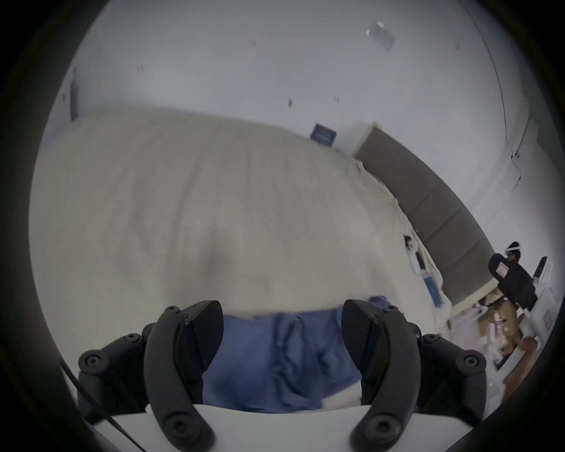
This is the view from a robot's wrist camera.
### Could you figure out which of the spot at <395, 197> and the spot at <149, 314> is farther away? Reply in plain English.
The spot at <395, 197>, it's more distant.

### how far away is the spot at <226, 99> from the spot at <222, 159>
Reply in plain English.
It's about 62.6 centimetres.

### What's the z-distance of the spot at <302, 185> from the camera? Reply in plain English.
Depth: 53.4 centimetres.

### distance the spot at <400, 234> and the spot at <302, 185>
Reply in plain English.
I'd say 45.5 centimetres.

### How far into the scene is the spot at <226, 99>, counting from the camera? Reply in plain English.
Approximately 74.9 centimetres.

